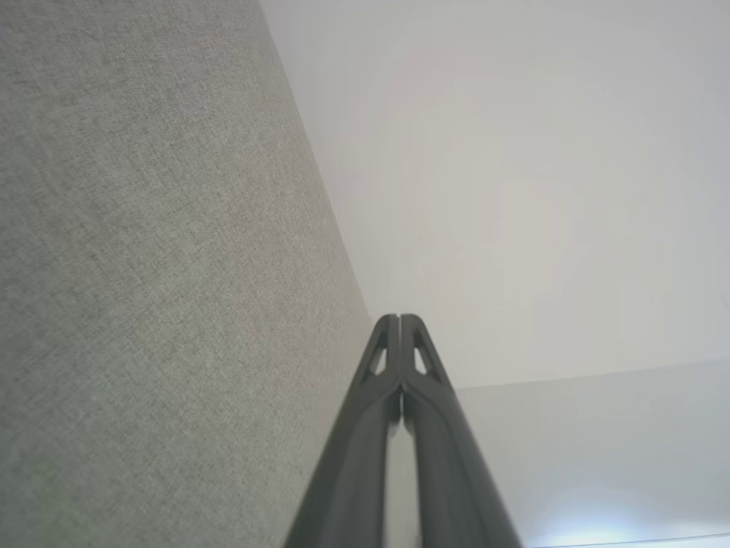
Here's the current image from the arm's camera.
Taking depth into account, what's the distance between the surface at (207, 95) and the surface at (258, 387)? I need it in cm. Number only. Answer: 18.2
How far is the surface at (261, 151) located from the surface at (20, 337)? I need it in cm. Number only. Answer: 19.1
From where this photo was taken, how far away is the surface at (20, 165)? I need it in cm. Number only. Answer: 13.6
